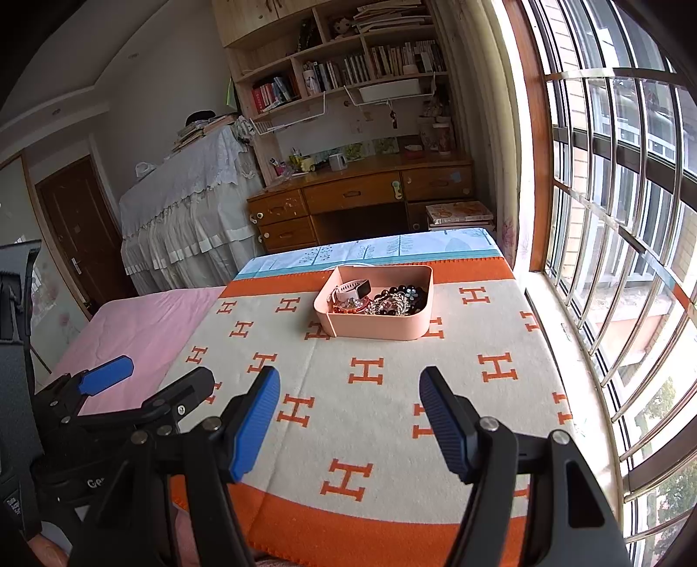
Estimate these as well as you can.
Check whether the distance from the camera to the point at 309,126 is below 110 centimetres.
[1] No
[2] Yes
[1]
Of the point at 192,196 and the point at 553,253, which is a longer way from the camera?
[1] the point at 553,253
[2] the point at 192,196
[2]
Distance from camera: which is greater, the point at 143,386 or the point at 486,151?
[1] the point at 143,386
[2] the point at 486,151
[2]
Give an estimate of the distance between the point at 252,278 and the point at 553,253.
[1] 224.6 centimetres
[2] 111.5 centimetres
[2]
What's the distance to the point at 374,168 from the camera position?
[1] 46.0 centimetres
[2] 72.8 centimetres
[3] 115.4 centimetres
[3]
